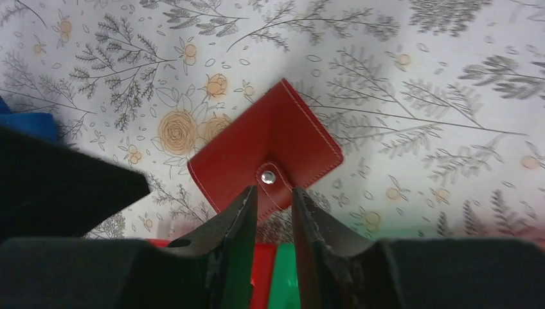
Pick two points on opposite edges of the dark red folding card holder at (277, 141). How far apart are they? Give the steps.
True span ≈ 10.6 cm
Opposite edges: (211, 204), (316, 117)
Span in pixels = √((316 - 211)² + (204 - 117)²) = 136 px
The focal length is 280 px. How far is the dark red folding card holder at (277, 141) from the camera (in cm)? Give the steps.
Depth = focal length × true span / span in pixels = 280 × 10.6 / 136 = 21.8 cm
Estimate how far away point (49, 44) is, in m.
0.27
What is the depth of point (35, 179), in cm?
11.1
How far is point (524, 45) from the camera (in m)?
0.18
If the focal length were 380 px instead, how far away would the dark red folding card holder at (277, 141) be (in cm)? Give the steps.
Depth = focal length × true span / span in pixels = 380 × 10.6 / 136 = 29.6 cm
